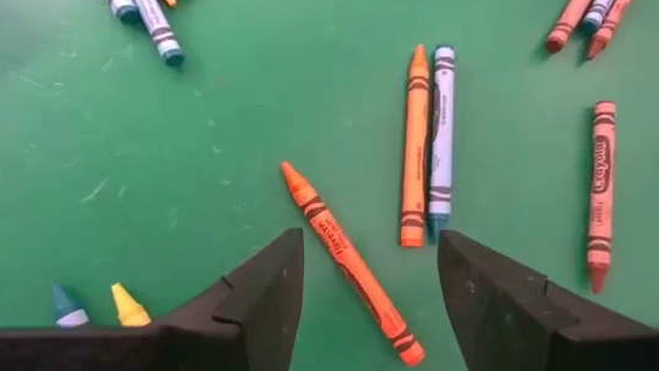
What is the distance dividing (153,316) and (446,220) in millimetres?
119

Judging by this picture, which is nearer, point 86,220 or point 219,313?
point 219,313

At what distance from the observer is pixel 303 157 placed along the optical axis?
165mm

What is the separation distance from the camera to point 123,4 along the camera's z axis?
0.526ft

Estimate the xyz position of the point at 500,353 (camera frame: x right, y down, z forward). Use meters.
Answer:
(0.032, 0.032, 0.074)

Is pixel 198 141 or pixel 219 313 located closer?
pixel 219 313

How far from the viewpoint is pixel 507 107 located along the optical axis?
0.184m

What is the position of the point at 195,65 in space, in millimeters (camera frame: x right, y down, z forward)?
(-57, -51, 167)

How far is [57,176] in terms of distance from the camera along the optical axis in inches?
5.89

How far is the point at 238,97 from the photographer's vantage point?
0.167 meters

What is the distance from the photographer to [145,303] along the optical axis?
0.145m

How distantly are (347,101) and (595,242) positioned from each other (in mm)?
125

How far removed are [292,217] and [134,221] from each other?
60mm

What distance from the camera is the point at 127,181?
0.502 feet

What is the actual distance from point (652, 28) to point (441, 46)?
0.427 ft

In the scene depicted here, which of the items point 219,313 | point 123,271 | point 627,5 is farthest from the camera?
point 627,5

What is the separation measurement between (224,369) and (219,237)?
0.353 ft

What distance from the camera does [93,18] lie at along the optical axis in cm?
16.5

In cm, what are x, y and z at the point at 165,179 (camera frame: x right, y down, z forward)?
(-6.4, -0.2, 15.5)

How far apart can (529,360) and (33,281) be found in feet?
0.518

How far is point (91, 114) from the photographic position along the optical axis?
15.6 centimetres

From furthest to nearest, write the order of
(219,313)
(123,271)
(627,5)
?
(627,5), (123,271), (219,313)

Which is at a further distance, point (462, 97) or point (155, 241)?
point (462, 97)
